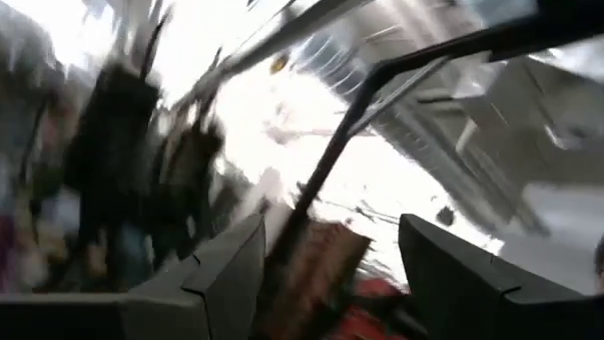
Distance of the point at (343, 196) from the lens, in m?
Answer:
approx. 4.373 m
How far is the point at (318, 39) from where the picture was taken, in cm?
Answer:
approx. 247.1 cm
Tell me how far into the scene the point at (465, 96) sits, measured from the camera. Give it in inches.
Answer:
approx. 79.2 in
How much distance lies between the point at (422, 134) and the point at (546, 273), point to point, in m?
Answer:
approx. 1.750 m
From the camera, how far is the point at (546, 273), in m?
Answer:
approx. 2.967 m
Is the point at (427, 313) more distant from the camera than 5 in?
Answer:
no
